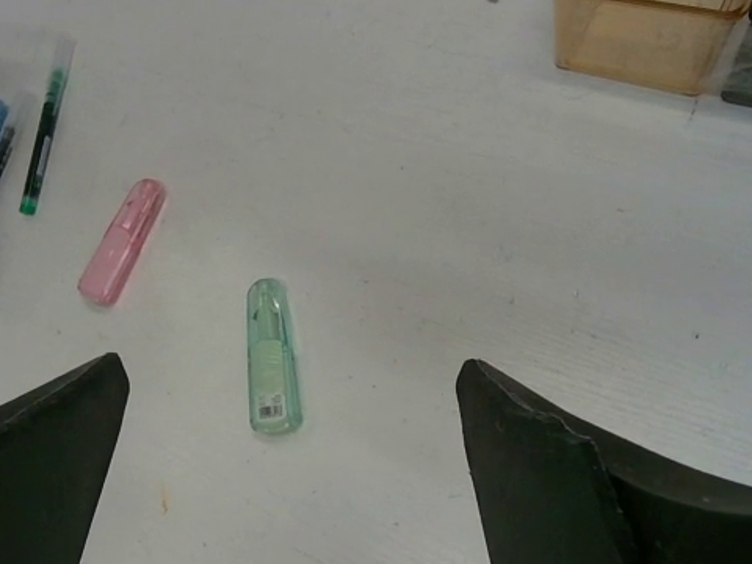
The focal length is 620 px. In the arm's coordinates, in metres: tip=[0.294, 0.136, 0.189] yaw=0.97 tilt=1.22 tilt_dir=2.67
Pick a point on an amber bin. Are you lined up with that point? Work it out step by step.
Amber bin: pixel (663, 5)
Spot straight below the gripper: (423, 439)
Offset right in the image ≈ 0.122 m
Offset up in the image ≈ 0.167 m
Image right, in the arm's axes = (cos(yaw), sin(yaw)) = (cos(0.97), sin(0.97)) = (0.565, 0.825)
Image up, in the arm's axes = (-sin(yaw), cos(yaw)) = (-0.825, 0.565)
Move = offset right × image right + offset up × image up = 0.122 × (0.565, 0.825) + 0.167 × (-0.825, 0.565) = (-0.069, 0.195) m
New position = tip + move = (0.294, 0.136) + (-0.069, 0.195) = (0.225, 0.331) m
Length of the move = √((-0.069)² + 0.195²) = 0.207 m
Lined up (within 0.02 m)? 0.207 ≥ 0.02, so no
